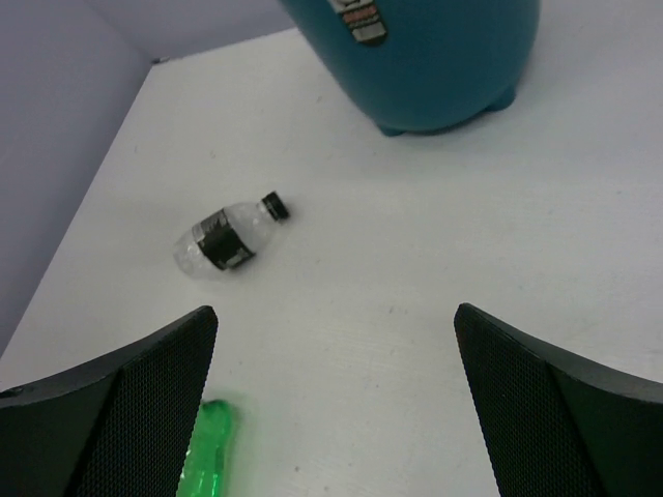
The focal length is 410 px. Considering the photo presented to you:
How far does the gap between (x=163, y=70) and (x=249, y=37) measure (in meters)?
0.20

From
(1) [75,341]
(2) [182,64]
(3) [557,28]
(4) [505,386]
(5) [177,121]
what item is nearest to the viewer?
(4) [505,386]

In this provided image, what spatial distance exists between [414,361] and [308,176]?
0.26 m

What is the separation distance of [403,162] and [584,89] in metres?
0.18

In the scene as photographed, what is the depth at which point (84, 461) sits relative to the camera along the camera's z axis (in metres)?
0.07

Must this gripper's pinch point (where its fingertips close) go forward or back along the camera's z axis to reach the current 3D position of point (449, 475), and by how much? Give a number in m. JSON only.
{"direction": "forward", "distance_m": 0.149}

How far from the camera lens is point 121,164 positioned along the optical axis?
2.346 ft

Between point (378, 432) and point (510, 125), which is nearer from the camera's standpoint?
point (378, 432)

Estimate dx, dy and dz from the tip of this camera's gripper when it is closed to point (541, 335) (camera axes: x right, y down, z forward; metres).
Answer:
(0.155, 0.044, 0.159)

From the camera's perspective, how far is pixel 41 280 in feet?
2.24

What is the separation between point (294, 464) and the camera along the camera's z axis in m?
0.35

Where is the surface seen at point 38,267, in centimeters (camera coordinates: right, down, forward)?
(-54.3, 2.3, 72.6)

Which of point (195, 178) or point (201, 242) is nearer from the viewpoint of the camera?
point (201, 242)

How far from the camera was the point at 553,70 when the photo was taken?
0.39m

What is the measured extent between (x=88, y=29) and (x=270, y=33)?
35.0cm

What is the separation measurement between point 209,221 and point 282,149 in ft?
0.48

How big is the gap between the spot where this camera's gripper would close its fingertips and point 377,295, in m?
0.24

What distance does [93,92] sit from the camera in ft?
2.52

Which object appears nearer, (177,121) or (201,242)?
(201,242)

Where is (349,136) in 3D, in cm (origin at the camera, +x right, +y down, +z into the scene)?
(1.2, -14.2, 48.5)

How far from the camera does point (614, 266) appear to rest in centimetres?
30.4

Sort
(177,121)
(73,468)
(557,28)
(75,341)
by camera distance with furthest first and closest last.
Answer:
(177,121) > (75,341) > (557,28) > (73,468)

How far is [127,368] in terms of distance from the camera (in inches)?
3.41

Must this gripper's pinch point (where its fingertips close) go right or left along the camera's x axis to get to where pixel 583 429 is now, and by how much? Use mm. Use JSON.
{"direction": "right", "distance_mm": 45}

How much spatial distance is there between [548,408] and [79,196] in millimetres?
884

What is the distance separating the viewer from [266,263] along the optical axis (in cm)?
46.4

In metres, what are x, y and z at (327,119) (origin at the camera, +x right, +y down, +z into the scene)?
(-0.015, -0.171, 0.514)
